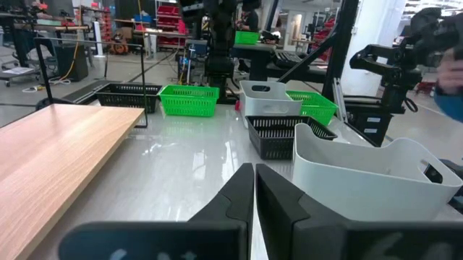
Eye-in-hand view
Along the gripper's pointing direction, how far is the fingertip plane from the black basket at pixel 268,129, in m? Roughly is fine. 0.40
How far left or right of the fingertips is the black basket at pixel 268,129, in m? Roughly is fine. 0.07 right
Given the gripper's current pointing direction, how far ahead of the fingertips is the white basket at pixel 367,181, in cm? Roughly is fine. 15
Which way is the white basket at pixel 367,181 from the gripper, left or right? right
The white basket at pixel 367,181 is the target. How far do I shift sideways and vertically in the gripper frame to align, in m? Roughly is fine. 0.15 right / 0.10 down
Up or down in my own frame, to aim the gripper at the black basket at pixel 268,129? down
